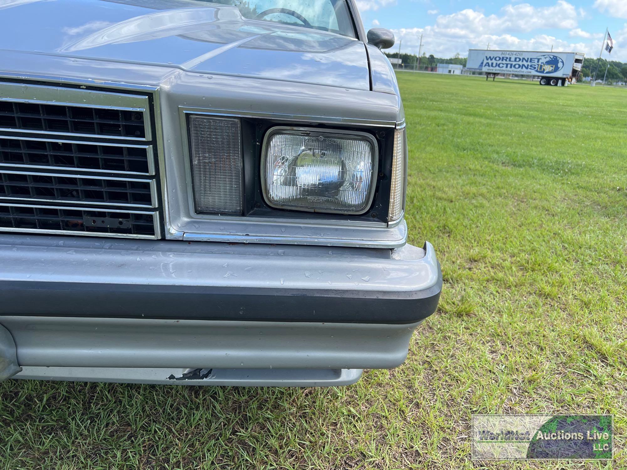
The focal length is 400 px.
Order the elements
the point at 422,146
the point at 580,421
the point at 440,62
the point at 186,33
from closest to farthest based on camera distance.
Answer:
the point at 186,33 → the point at 580,421 → the point at 422,146 → the point at 440,62

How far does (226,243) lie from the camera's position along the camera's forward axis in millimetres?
1176

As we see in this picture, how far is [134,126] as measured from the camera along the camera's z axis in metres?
1.06

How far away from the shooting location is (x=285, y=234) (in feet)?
3.89

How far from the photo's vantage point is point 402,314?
1.10 meters

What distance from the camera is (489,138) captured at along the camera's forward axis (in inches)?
292

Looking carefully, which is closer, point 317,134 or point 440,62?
point 317,134

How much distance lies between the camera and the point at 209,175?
3.80 feet

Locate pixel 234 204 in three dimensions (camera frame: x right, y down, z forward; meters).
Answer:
(-0.23, -0.09, 1.20)

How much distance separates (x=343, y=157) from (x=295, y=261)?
34 centimetres

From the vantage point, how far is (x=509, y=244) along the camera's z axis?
3098mm

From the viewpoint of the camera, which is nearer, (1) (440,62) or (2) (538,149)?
(2) (538,149)

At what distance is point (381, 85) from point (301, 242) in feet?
1.73

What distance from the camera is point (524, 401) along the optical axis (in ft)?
5.74

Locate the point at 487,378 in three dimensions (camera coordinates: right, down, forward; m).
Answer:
(0.80, 0.66, 1.87)

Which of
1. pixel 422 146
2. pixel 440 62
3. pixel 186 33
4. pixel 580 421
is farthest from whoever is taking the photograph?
pixel 440 62

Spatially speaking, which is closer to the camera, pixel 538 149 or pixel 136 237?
pixel 136 237

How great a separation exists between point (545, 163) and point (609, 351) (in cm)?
436

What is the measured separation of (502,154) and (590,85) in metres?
57.6

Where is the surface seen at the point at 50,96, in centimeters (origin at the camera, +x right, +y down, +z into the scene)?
(-66, -35, 101)

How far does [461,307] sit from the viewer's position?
2338 millimetres

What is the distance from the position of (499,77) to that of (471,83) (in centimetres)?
3145

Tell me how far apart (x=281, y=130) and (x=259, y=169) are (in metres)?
0.13
